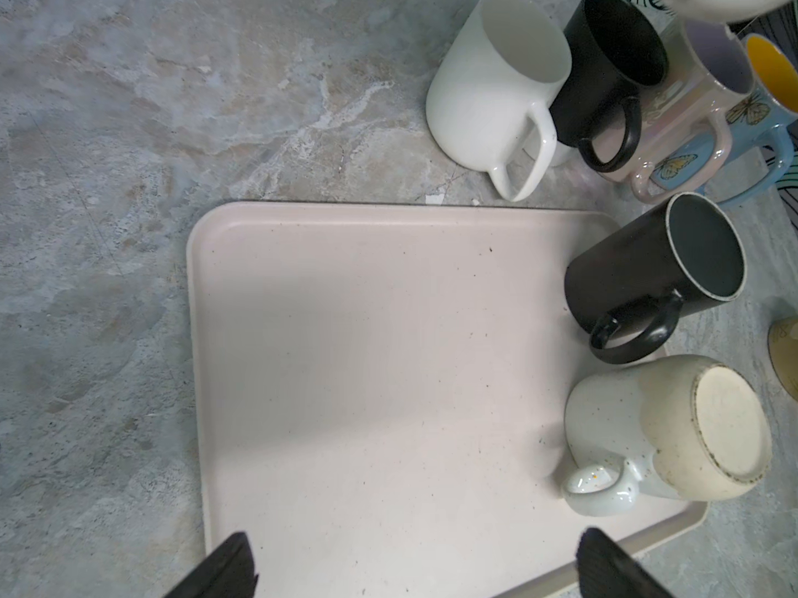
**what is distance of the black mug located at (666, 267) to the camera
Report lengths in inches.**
roughly 9.8 in

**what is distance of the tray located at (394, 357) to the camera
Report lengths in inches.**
roughly 10.2 in

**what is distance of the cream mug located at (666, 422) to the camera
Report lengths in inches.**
roughly 8.7 in

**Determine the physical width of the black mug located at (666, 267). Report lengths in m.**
roughly 0.076 m

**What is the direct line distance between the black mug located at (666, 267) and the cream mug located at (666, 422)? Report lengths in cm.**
roughly 9.7 cm

